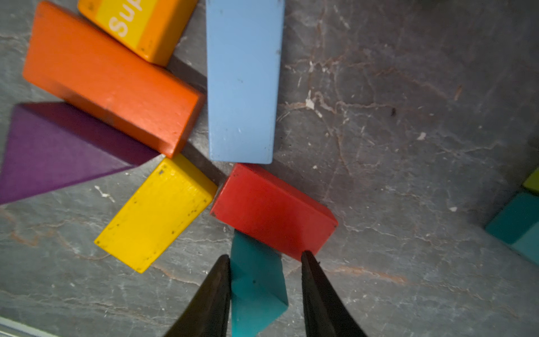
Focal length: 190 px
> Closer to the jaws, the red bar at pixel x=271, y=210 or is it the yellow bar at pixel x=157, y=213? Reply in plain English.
Between the red bar at pixel x=271, y=210 and the yellow bar at pixel x=157, y=213, the closer to the fingers is the red bar.
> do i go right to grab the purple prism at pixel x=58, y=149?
no
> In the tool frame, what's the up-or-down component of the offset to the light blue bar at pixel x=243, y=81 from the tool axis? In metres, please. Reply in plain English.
In the tool frame, the up-or-down offset from the tool line to the light blue bar at pixel x=243, y=81 is 0.081 m up.
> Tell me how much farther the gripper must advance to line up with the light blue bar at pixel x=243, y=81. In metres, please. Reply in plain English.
Counting only the direction the gripper points, the light blue bar at pixel x=243, y=81 is ahead of the jaw tips by 0.019 m.
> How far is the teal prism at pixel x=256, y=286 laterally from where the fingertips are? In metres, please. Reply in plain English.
Laterally, the teal prism at pixel x=256, y=286 lies away from the gripper tips by 0.004 m to the left.
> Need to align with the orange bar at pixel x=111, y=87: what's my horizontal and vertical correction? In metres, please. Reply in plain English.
Pointing the fingers straight at the orange bar at pixel x=111, y=87 calls for a shift of 0.061 m to the left and 0.080 m up.
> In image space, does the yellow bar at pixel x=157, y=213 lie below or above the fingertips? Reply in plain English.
The yellow bar at pixel x=157, y=213 appears above the fingertips in the 2D image.
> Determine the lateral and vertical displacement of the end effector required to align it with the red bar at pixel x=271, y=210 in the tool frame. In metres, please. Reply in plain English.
The alignment correction needed for the red bar at pixel x=271, y=210 in gripper coordinates is 0.002 m to the right and 0.027 m up.
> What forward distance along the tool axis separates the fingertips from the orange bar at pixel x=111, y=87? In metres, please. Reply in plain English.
Looking down the gripper's axis, the fingertips are behind the orange bar at pixel x=111, y=87 by 0.015 m.
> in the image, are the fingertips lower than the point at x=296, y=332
No.
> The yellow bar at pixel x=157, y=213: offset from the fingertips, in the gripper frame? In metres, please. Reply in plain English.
In the end effector's own frame, reaching the yellow bar at pixel x=157, y=213 takes a move of 0.053 m to the left, 0.027 m up and 0.009 m forward.
